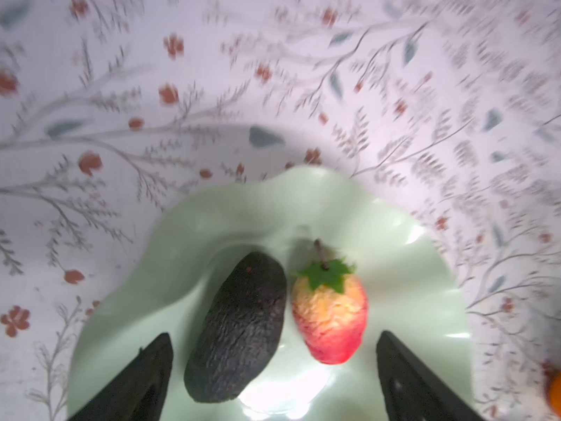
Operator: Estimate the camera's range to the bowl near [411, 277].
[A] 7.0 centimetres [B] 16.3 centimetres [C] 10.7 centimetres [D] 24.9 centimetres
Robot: B
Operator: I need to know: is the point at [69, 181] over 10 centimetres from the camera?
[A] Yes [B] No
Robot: A
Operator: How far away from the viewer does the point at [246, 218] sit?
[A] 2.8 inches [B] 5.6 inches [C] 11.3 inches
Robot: B
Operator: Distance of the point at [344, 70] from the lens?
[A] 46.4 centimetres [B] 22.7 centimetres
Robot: B
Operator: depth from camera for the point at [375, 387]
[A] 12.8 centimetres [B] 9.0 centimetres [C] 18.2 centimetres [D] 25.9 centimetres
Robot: C
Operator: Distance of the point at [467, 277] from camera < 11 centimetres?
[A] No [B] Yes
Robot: A
